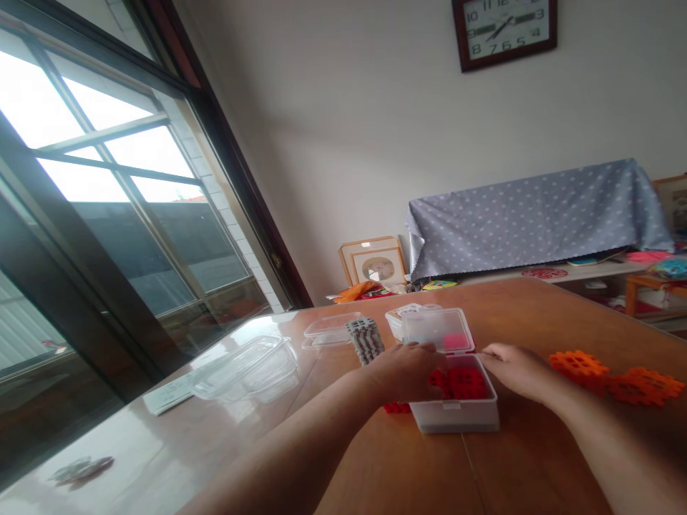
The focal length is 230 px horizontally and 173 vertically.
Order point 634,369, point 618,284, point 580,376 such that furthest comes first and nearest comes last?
point 618,284
point 634,369
point 580,376

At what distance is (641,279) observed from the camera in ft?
3.023

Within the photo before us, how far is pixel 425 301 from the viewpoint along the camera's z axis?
756 millimetres

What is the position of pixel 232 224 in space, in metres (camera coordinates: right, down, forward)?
(-0.730, -0.292, 1.764)

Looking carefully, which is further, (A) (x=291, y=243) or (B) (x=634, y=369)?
(A) (x=291, y=243)

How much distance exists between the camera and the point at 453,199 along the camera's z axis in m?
1.289

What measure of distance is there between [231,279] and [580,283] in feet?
15.511

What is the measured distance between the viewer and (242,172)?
1.601 meters

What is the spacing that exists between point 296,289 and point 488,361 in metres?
1.551

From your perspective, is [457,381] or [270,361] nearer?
[457,381]

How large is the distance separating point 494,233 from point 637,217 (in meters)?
0.808

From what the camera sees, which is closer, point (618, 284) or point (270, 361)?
point (270, 361)

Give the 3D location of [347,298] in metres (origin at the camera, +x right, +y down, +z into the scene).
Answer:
(0.041, 0.389, 1.634)

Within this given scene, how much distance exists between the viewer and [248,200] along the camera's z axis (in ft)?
5.349

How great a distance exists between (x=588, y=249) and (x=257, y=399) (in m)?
1.915

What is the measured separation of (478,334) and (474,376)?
197mm

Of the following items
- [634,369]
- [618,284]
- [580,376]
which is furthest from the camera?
[618,284]

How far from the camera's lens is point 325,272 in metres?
1.931

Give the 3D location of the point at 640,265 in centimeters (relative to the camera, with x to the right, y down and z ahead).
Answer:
(173.6, 5.5, 102.6)

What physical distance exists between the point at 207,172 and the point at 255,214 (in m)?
0.423

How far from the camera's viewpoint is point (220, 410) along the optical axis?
513 millimetres

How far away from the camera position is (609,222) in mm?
1097

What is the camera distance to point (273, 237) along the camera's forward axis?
1.735 metres
